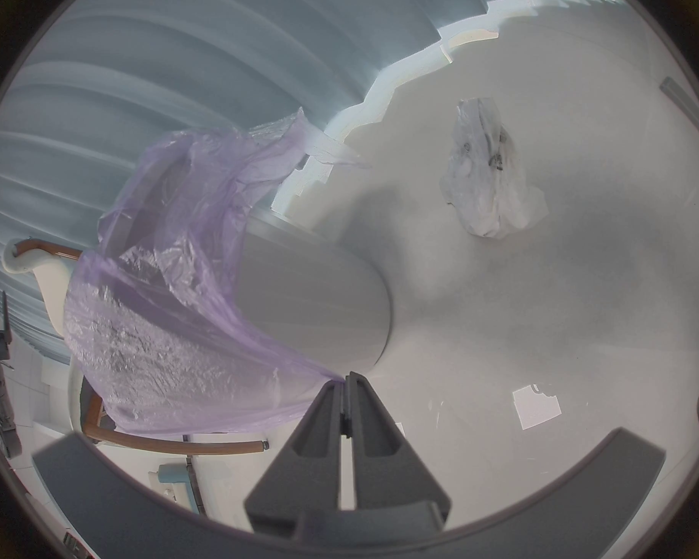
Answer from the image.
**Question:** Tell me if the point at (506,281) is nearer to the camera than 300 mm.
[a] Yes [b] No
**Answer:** [a] Yes

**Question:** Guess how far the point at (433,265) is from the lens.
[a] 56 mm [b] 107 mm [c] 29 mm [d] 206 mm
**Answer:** [d] 206 mm

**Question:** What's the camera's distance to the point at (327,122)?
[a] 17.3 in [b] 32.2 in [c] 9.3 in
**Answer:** [a] 17.3 in

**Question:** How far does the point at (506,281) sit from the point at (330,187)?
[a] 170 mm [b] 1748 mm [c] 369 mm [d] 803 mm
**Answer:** [c] 369 mm

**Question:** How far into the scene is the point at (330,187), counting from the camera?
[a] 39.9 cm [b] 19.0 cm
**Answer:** [a] 39.9 cm

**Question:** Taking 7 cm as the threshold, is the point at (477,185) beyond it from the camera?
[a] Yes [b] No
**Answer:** [a] Yes

